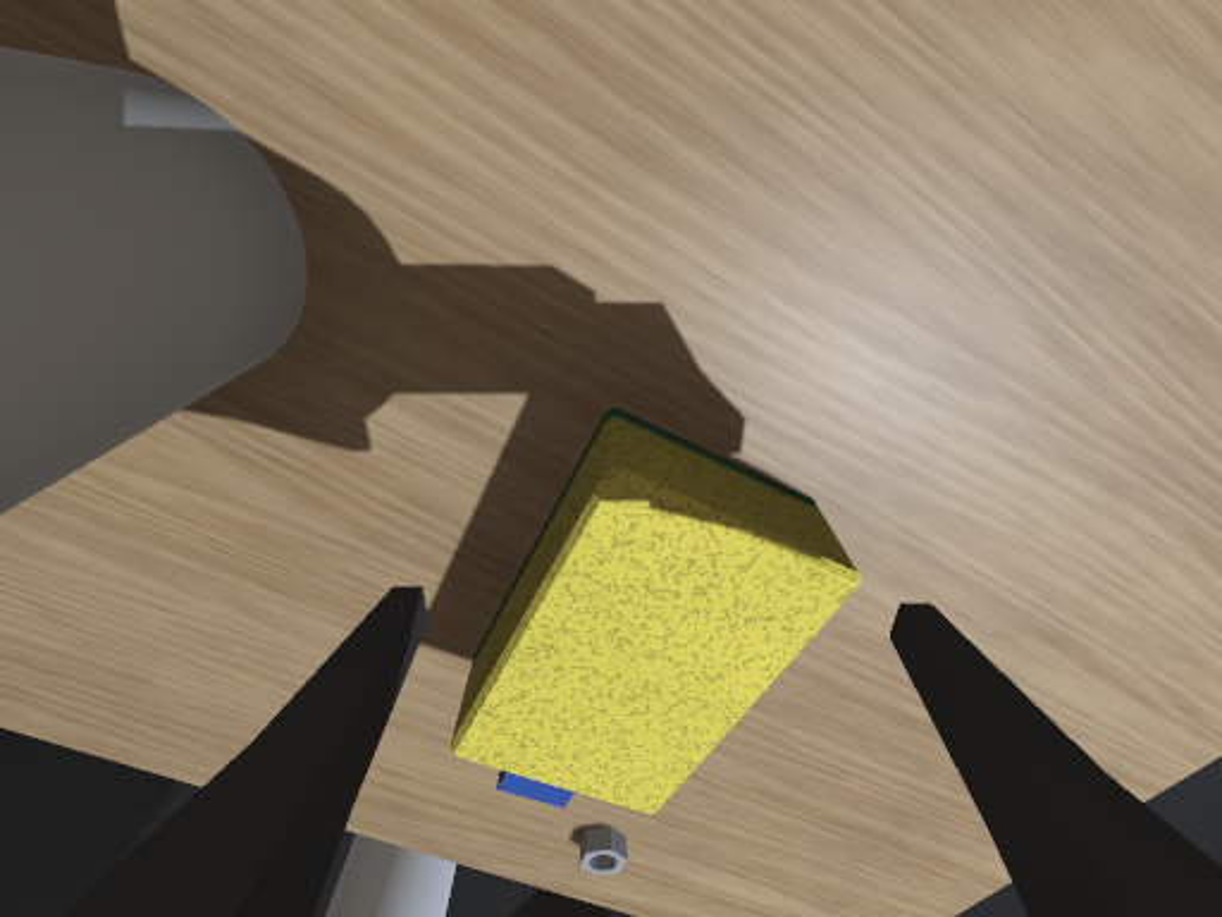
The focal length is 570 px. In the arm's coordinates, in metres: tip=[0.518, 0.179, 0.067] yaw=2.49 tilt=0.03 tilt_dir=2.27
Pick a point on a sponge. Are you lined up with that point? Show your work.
Sponge: at (647, 617)
Spot straight below the gripper: (653, 561)
Offset right in the picture ≈ 0.000 m
Offset up in the picture ≈ -0.018 m
Picture right, in the arm's axes = (cos(yaw), sin(yaw)) = (cos(2.49), sin(2.49)) = (-0.795, 0.606)
Picture up, in the arm's axes = (-sin(yaw), cos(yaw)) = (-0.606, -0.795)
Move = offset right × picture right + offset up × picture up = 0.000 × (-0.795, 0.606) + (-0.018) × (-0.606, -0.795) = (0.011, 0.014) m
New position = tip + move = (0.518, 0.179) + (0.011, 0.014) = (0.529, 0.193) m
Length of the move = √(0.011² + 0.014²) = 0.018 m
Lined up (within 0.02 m)? 0.018 < 0.02, so yes
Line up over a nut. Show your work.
Nut: at (602, 844)
Spot straight below the gripper: (653, 561)
Offset right in the picture ≈ -0.011 m
Offset up in the picture ≈ -0.182 m
Picture right, in the arm's axes = (cos(yaw), sin(yaw)) = (cos(2.49), sin(2.49)) = (-0.795, 0.606)
Picture up, in the arm's axes = (-sin(yaw), cos(yaw)) = (-0.606, -0.795)
Move = offset right × picture right + offset up × picture up = -0.011 × (-0.795, 0.606) + (-0.182) × (-0.606, -0.795) = (0.119, 0.138) m
New position = tip + move = (0.518, 0.179) + (0.119, 0.138) = (0.637, 0.317) m
Length of the move = √(0.119² + 0.138²) = 0.182 m
Lined up already (within 0.02 m)? 0.182 ≥ 0.02, so no
